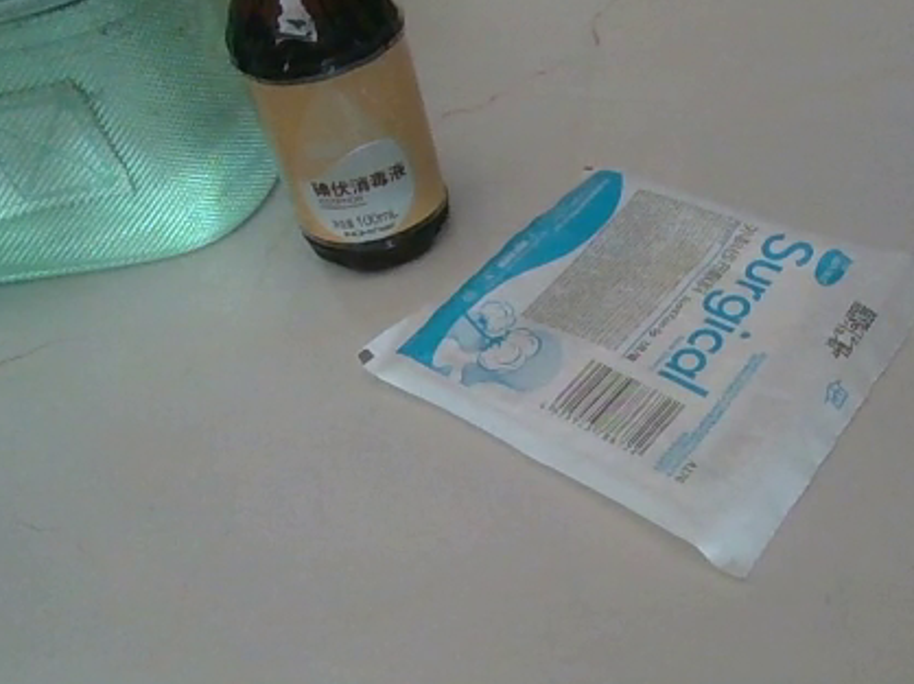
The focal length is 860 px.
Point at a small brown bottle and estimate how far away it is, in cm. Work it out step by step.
Pixel: (315, 38)
Edge pixels: (257, 99), (410, 60)
Apparent size = sqrt((410 - 257)**2 + (99 - 60)**2) = 158 px
True size ~ 3.8 cm
Depth = focal length * true size / apparent size = 860 * 3.8 / 158 = 20.7 cm
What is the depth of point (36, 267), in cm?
25.4
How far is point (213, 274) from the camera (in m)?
0.257
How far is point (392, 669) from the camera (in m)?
0.171
